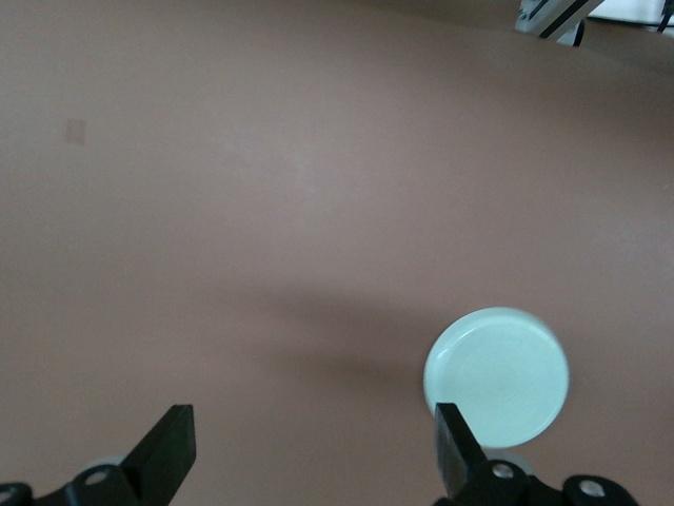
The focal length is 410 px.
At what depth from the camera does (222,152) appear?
1.594 ft

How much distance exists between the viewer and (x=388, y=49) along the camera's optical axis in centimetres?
47.7

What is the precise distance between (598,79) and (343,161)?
318mm

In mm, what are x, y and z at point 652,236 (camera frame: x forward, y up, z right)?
(501, 26, 387)

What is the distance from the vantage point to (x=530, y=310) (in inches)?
20.08

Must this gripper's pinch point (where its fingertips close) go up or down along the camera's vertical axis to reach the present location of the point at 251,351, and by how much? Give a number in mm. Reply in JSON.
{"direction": "down", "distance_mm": 55}

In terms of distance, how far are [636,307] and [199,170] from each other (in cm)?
56.9

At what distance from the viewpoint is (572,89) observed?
48.2 cm

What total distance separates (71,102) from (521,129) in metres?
0.538

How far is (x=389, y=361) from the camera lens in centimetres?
51.4

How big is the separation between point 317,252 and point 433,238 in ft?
0.468

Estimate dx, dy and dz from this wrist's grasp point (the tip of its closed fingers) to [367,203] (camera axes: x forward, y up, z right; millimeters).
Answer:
(330, 127, 43)

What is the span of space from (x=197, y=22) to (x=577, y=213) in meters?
0.508

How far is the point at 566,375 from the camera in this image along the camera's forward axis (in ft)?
1.650

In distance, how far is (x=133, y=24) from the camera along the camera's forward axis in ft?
1.543

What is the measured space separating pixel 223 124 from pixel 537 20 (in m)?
0.377

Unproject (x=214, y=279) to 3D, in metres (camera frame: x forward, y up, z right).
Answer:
(0.502, -0.027, -0.155)

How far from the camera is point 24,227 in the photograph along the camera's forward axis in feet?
1.624

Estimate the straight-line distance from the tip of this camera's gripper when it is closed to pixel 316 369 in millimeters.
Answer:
359

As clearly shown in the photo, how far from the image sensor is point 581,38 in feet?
1.561

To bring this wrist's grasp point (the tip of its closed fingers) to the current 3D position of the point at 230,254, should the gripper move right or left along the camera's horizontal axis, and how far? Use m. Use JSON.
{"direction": "left", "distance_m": 0.124}

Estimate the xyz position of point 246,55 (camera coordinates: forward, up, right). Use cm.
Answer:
(47.4, 23.6, -10.9)
